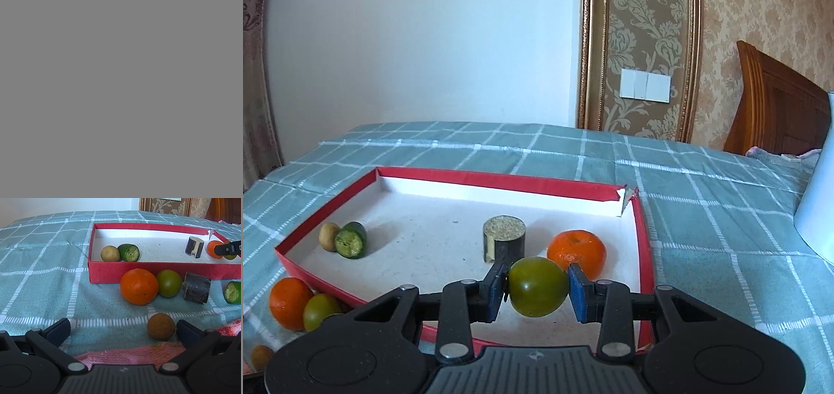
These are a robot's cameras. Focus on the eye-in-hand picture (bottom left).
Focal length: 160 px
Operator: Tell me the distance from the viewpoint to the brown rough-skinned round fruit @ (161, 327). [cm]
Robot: From the lens, the brown rough-skinned round fruit @ (161, 327) is about 13.6 centimetres away.
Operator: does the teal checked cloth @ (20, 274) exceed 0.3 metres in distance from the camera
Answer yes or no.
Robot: no
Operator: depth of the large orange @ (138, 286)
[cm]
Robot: From the viewpoint of this photo, the large orange @ (138, 286) is 16.7 centimetres away.
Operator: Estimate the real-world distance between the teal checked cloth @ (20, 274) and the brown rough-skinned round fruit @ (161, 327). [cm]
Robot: Taking depth into account, the teal checked cloth @ (20, 274) and the brown rough-skinned round fruit @ (161, 327) are 22.8 centimetres apart.
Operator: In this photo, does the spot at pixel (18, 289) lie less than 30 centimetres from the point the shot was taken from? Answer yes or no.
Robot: yes
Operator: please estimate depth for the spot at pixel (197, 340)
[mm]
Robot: The estimated depth of the spot at pixel (197, 340) from the camera is 98 millimetres.
